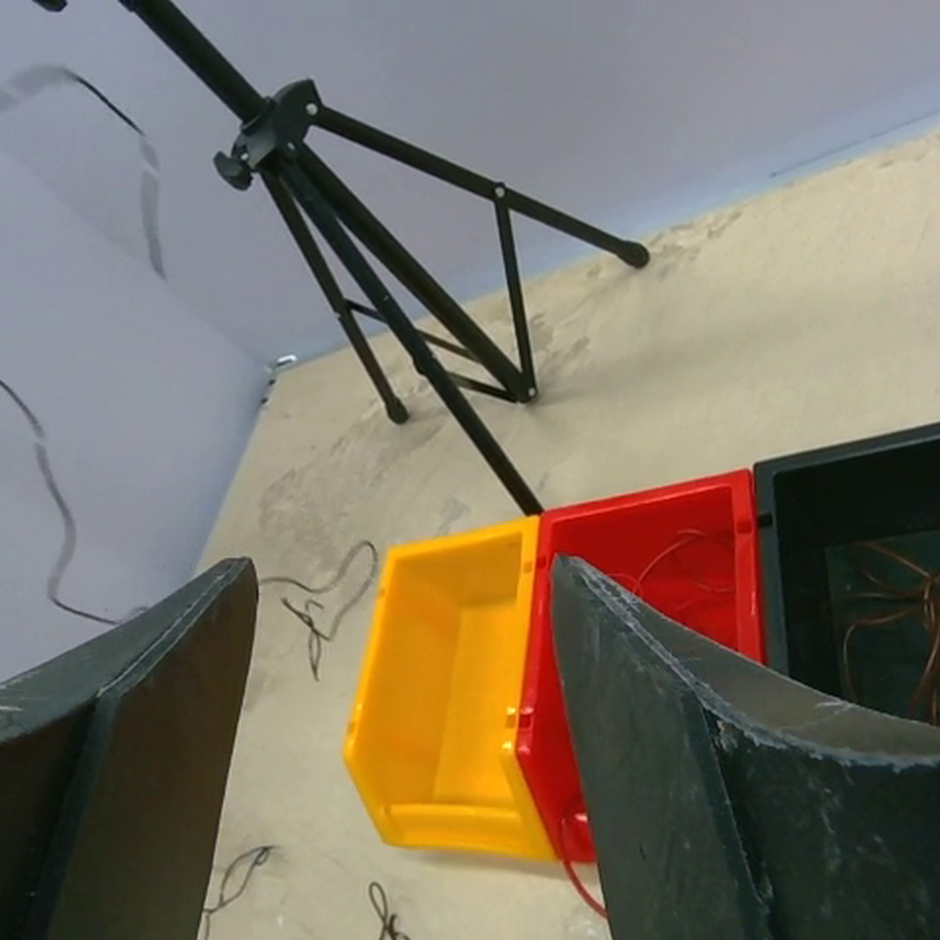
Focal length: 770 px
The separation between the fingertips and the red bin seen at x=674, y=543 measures 311 millimetres.
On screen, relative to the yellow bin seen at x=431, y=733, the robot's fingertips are higher.
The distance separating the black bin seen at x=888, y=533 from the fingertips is 337 millimetres.
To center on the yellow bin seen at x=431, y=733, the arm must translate right.
